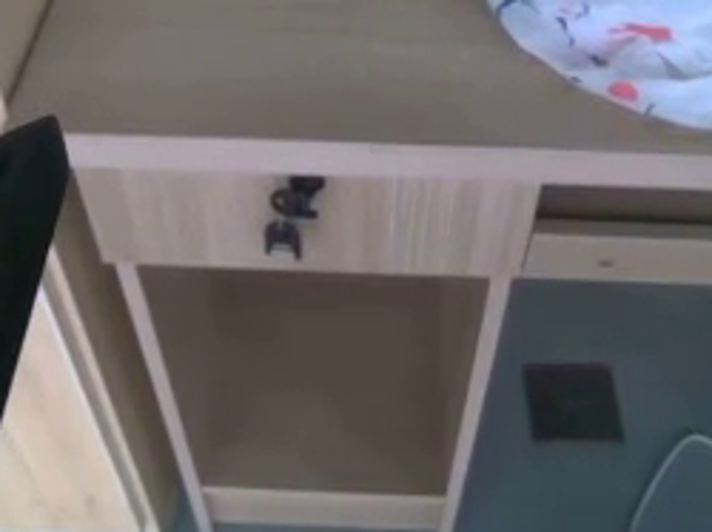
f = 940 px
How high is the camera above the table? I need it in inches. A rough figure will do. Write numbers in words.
sixteen inches

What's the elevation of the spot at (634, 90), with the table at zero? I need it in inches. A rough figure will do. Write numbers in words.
one inch

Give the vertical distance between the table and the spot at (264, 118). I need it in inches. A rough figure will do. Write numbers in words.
zero inches

